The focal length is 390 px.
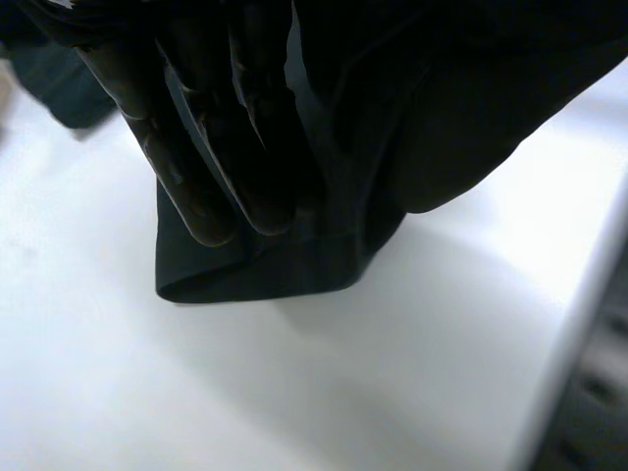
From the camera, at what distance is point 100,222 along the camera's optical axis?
25.7 cm

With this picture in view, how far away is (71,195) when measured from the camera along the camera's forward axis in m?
0.269

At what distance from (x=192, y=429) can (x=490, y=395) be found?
158 millimetres

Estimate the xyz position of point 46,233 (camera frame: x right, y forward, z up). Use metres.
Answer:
(-0.186, 0.264, 0.004)

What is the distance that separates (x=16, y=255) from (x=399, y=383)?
0.874ft

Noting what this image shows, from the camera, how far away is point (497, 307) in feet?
0.680

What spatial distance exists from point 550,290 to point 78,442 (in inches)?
10.76

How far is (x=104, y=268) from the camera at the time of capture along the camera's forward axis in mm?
245

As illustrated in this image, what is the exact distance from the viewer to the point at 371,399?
0.201 metres

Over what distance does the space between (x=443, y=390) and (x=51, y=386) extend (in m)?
0.224

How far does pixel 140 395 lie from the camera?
0.216 metres

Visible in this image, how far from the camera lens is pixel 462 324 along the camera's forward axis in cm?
20.7

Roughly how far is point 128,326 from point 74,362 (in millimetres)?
38

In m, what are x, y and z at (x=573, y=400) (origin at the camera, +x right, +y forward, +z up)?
(0.124, 0.183, -0.078)

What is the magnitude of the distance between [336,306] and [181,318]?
0.301 ft

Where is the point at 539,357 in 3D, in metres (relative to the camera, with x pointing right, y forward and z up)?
(0.116, 0.198, -0.062)

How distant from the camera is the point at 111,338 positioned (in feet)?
0.754

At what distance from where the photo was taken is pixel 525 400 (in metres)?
0.192
